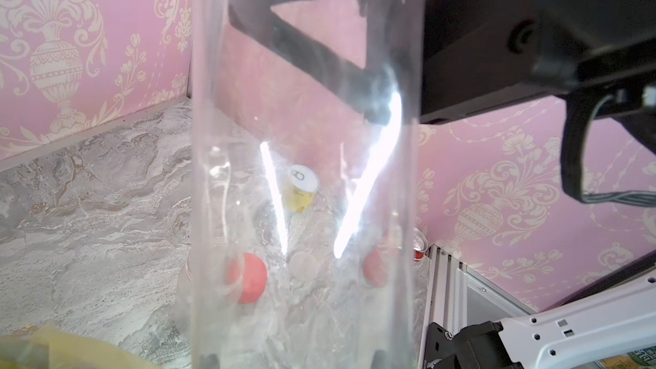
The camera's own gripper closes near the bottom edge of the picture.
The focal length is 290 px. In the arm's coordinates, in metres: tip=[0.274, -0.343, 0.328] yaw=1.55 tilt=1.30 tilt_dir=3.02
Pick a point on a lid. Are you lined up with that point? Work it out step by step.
Lid: pixel (303, 177)
Going straight down, the gripper lands at: (296, 364)
Offset right in the image ≈ -0.019 m, after correcting for the viewing angle (in raw pixels, the point is right of the landing spot)
Offset up in the image ≈ 0.019 m
Image right, in the arm's axes = (cos(yaw), sin(yaw)) = (cos(1.55), sin(1.55)) = (0.021, 1.000)
Image up, in the arm's axes = (-sin(yaw), cos(yaw)) = (-1.000, 0.021)
Move = offset right * image right + offset up * image up = -0.019 * (0.021, 1.000) + 0.019 * (-1.000, 0.021) = (-0.019, -0.019) m
Target = tip + move = (0.274, -0.343) + (-0.019, -0.019) = (0.255, -0.362) m
Distance to move = sqrt((-0.019)^2 + (-0.019)^2) = 0.027 m
Lined up (within 0.02 m)? 0.027 >= 0.02, so no
